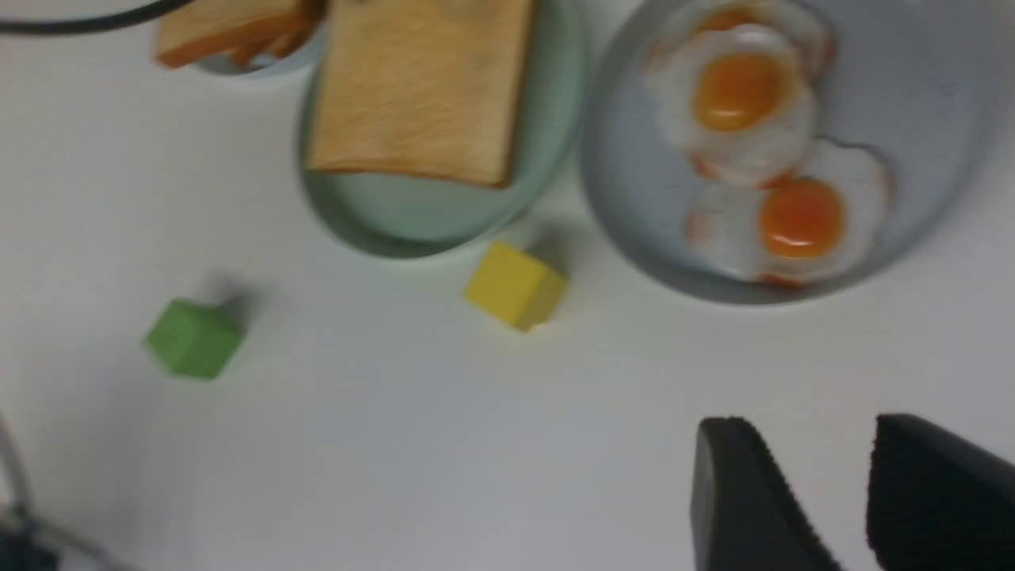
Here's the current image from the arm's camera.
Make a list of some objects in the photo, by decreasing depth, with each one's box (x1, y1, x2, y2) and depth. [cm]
- white bowl: [194, 25, 327, 81], 47.4 cm
- light green plate: [297, 0, 587, 259], 42.9 cm
- green cube: [146, 299, 243, 380], 42.5 cm
- toast bread slice: [308, 0, 538, 187], 39.2 cm
- yellow cube: [465, 242, 567, 331], 34.9 cm
- fried egg: [647, 24, 818, 188], 33.9 cm
- gray plate: [580, 0, 1002, 304], 32.9 cm
- fried egg: [685, 140, 892, 286], 32.4 cm

